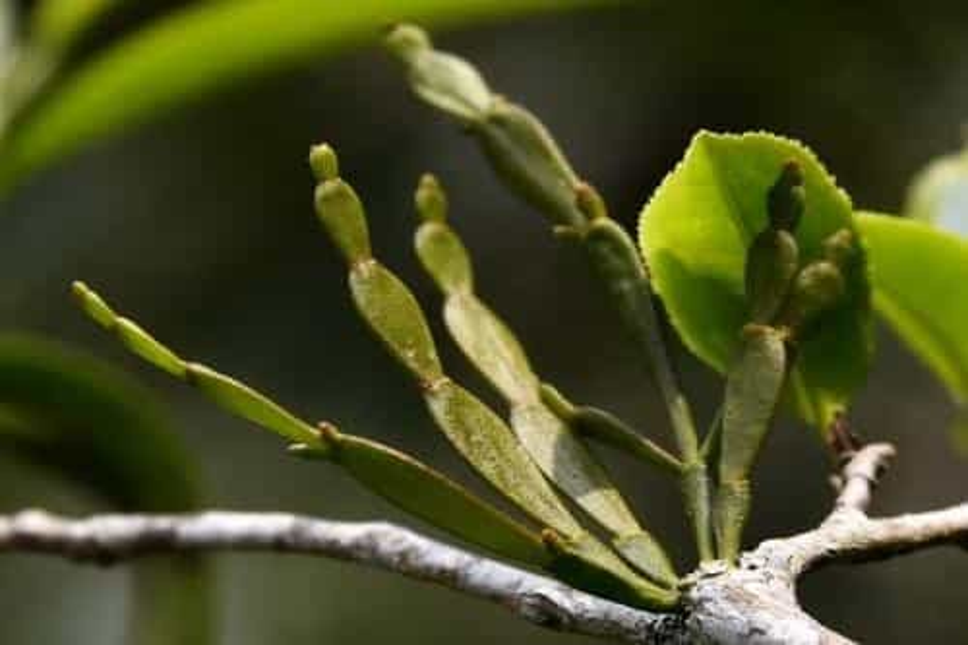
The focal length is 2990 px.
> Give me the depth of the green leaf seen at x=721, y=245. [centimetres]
28.0 cm
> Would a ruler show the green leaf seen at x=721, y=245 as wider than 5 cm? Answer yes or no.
no
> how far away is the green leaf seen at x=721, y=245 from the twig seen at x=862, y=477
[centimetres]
2.6 cm
